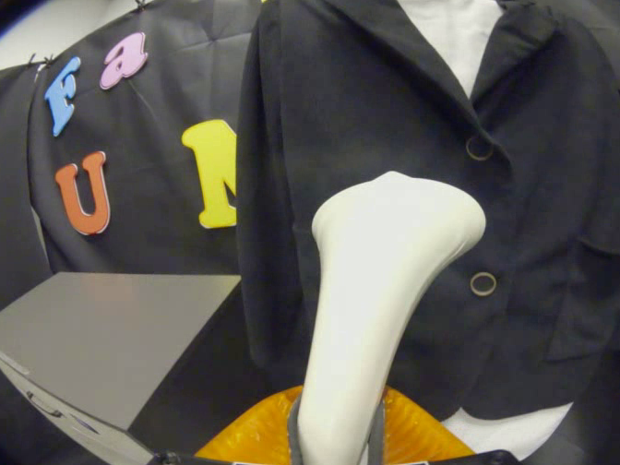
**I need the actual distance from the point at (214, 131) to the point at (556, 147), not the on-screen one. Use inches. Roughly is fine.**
26 inches

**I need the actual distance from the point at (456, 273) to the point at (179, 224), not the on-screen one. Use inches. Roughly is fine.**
28 inches

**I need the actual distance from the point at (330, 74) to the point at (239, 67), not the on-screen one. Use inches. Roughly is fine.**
20 inches

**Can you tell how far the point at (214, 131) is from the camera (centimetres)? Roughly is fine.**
65 centimetres

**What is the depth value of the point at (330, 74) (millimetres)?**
231 millimetres

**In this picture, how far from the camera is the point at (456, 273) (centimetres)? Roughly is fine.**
22 centimetres

